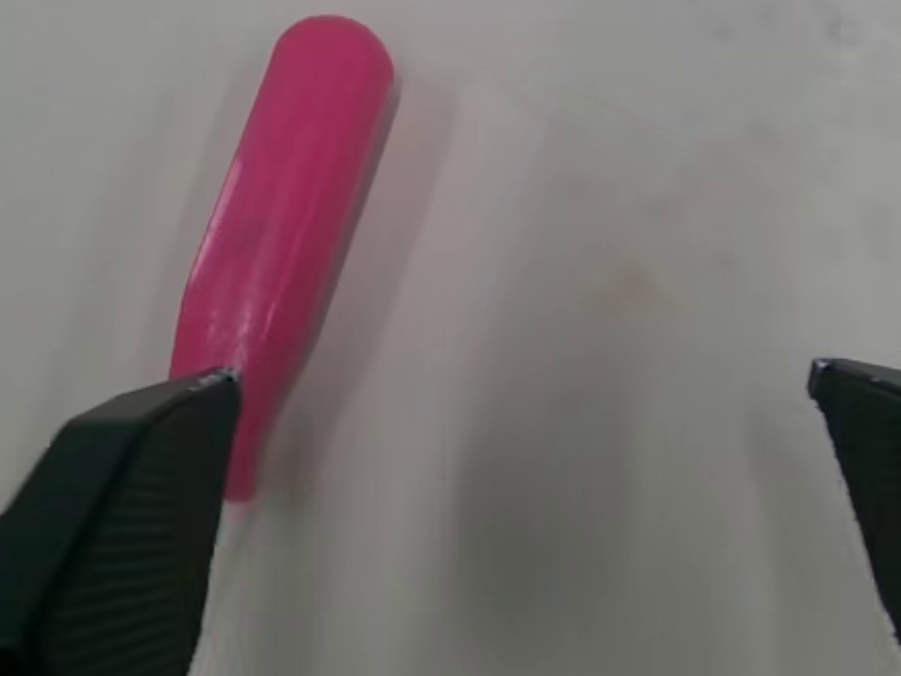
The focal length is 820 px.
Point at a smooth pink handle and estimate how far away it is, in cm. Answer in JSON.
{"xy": [260, 285], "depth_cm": 12.4}
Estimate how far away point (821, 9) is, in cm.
14.9
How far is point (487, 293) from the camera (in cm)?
13.5
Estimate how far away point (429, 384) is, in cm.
13.3
